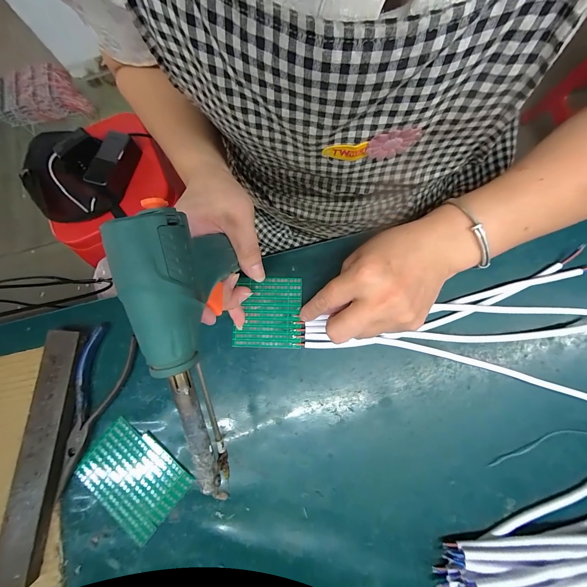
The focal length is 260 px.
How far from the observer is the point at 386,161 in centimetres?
22.7

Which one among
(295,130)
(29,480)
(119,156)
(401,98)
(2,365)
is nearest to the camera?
(401,98)

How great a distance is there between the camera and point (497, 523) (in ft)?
0.746

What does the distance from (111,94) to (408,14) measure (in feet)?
5.164

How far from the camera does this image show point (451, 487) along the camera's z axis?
23.3cm

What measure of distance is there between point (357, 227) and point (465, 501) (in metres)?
0.302

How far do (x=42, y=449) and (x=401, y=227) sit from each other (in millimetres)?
368

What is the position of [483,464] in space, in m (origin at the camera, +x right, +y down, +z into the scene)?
(0.170, 0.153, 0.234)

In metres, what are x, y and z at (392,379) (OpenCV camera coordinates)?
(0.095, 0.082, 0.249)

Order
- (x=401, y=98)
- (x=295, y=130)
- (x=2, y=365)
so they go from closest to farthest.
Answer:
(x=401, y=98) → (x=295, y=130) → (x=2, y=365)

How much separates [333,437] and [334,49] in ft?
0.926

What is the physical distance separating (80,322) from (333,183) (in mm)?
300

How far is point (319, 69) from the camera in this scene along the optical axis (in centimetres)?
14.1

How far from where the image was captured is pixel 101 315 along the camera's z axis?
27.1cm

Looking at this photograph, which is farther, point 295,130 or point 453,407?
point 453,407

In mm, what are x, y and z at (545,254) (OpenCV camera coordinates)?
(256, -40, 265)

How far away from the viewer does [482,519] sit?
228 mm

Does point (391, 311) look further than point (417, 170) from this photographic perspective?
No

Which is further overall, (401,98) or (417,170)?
(417,170)

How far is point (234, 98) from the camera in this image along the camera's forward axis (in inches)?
7.30

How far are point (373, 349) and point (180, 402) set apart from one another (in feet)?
0.579

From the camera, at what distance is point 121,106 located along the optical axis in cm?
118.3

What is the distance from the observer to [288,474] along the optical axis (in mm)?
240
